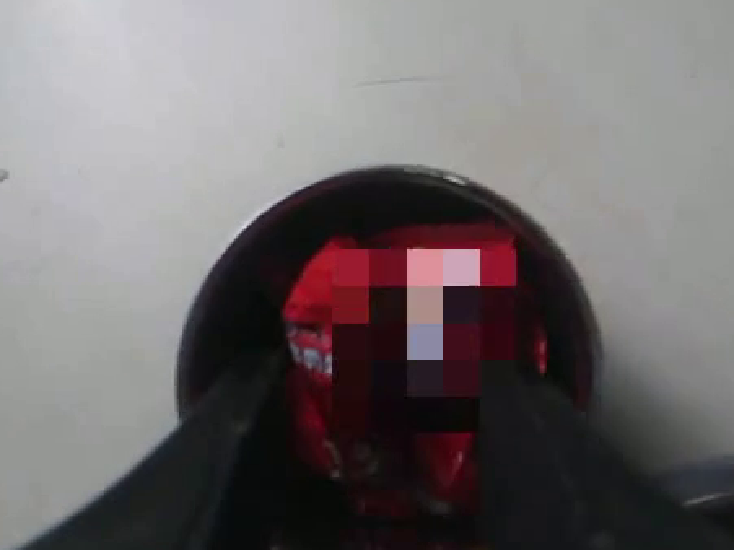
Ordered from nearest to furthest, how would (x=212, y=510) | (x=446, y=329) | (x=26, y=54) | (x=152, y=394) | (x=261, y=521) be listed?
1. (x=212, y=510)
2. (x=261, y=521)
3. (x=446, y=329)
4. (x=152, y=394)
5. (x=26, y=54)

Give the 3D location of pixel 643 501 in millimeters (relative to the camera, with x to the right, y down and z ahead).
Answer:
(27, 22, 80)

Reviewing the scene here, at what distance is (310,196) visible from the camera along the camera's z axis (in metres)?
0.138

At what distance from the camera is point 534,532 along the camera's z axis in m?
0.090

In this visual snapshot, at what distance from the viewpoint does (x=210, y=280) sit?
0.136 m

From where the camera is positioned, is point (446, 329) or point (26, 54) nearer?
point (446, 329)

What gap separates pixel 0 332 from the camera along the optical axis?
8.73 inches

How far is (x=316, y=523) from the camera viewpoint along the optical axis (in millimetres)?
128

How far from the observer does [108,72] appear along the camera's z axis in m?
0.230

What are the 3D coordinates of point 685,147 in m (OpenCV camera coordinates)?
(0.082, -0.033, 0.204)

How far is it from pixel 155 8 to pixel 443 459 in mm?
165

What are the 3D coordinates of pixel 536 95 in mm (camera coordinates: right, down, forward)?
(46, -48, 212)

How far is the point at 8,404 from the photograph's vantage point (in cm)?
21.8

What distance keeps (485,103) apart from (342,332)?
0.356 ft

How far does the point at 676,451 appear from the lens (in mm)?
194

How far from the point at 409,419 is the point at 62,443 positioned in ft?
0.402

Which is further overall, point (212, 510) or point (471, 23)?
point (471, 23)

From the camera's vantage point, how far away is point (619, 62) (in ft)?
0.688

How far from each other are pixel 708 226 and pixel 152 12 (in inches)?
6.51

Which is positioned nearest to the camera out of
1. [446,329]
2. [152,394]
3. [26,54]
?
[446,329]

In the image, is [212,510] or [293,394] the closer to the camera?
[212,510]

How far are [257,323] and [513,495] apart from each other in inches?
2.48

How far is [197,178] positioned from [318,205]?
0.091m
